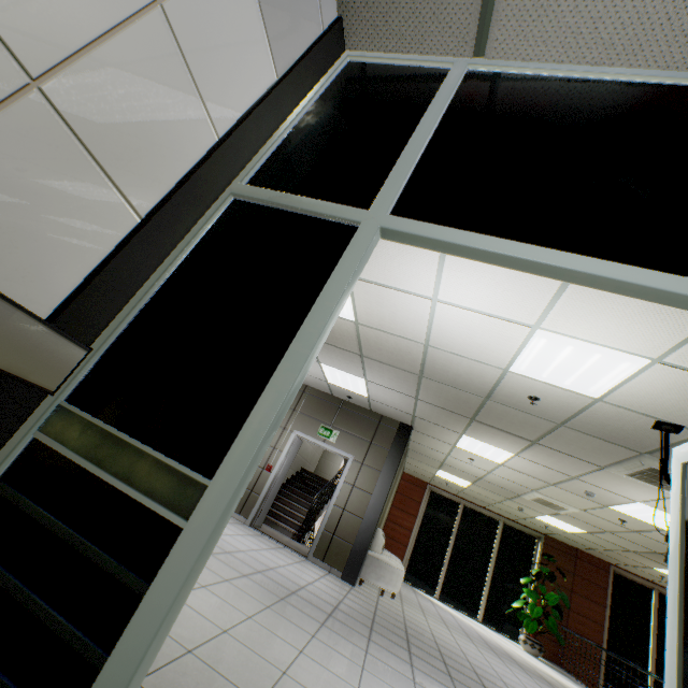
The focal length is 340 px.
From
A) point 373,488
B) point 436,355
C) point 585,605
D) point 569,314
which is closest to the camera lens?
point 569,314

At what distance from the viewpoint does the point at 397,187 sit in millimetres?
1393

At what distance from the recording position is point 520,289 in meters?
3.02

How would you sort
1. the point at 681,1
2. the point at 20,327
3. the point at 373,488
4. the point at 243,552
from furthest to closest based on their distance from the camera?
1. the point at 373,488
2. the point at 243,552
3. the point at 681,1
4. the point at 20,327

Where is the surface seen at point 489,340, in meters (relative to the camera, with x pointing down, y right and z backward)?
(-0.04, 1.62, -3.83)

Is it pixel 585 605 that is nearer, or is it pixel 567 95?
pixel 567 95

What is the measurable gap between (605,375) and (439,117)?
323cm

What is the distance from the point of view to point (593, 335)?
3111 mm

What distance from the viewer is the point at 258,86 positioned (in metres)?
1.55

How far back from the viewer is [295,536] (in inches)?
335

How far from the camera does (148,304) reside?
1284 millimetres

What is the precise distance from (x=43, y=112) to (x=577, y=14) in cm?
212

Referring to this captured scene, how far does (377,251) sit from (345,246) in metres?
2.17

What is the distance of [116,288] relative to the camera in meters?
1.21

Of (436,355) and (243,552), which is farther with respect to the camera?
(243,552)

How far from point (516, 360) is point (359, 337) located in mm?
2147

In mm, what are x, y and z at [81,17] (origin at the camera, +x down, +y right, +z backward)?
(-866, -697, -913)

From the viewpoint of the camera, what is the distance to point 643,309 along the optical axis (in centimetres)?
266

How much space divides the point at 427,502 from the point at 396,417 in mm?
6780

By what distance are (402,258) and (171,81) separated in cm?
244

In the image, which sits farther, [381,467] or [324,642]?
[381,467]

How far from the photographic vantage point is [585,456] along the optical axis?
528cm

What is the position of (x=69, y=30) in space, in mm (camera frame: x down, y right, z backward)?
(-819, -718, -899)
